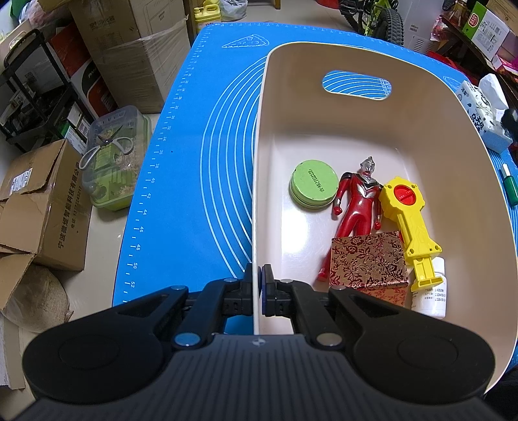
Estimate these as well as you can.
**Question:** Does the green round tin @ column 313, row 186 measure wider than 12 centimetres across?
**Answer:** No.

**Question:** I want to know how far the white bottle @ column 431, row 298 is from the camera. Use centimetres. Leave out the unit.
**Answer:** 17.5

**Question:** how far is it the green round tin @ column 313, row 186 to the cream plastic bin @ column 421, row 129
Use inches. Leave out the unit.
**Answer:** 6.2

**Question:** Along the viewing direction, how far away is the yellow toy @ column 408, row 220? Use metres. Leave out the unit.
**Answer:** 0.192

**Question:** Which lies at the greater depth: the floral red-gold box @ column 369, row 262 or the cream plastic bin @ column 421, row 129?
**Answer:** cream plastic bin

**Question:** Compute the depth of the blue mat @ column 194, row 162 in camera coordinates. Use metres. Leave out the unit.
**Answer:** 0.265

